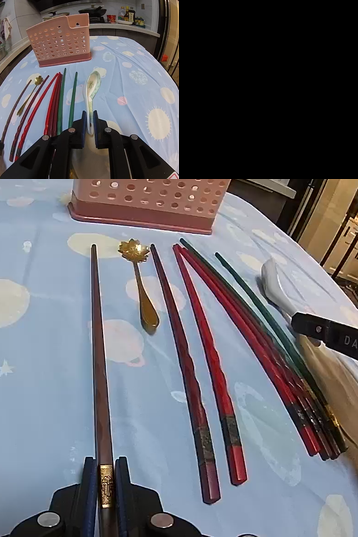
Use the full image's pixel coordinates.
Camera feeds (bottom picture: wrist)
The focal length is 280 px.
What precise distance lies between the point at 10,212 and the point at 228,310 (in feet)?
0.847

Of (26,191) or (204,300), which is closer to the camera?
(204,300)

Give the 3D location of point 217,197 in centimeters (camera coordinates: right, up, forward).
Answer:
(6.1, 20.4, 32.0)

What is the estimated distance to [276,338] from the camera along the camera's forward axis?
24.4 cm

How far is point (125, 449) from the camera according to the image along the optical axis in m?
0.129

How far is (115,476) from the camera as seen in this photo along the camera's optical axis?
0.108m

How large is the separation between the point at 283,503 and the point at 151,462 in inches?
3.27

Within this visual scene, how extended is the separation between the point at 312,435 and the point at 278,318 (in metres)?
0.126

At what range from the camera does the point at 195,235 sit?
33.7 cm

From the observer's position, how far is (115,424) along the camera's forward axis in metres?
0.136

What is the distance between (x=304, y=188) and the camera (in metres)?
0.986

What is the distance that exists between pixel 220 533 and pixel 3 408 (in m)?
0.125

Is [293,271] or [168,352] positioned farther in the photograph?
[293,271]

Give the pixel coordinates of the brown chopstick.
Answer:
[98,332]

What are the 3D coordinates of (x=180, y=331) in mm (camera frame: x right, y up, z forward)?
(1, 18, 192)

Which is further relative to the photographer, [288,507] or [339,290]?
[339,290]

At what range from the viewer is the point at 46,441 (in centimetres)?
11.6

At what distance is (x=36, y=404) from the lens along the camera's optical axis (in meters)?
0.127
